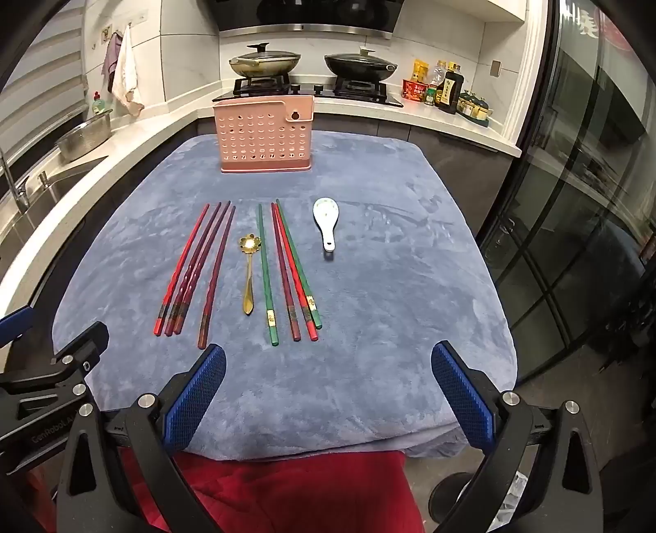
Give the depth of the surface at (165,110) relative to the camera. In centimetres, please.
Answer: Roughly 67.0 cm from the viewpoint.
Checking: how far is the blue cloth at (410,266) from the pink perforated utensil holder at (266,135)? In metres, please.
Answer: I'd say 0.342 m.
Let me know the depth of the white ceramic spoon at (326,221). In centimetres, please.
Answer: Approximately 36.3 cm.
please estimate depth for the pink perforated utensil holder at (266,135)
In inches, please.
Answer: I'd say 16.1 in.
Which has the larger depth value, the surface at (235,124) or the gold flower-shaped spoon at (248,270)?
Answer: My answer is the surface at (235,124).
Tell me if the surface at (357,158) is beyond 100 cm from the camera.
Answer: No
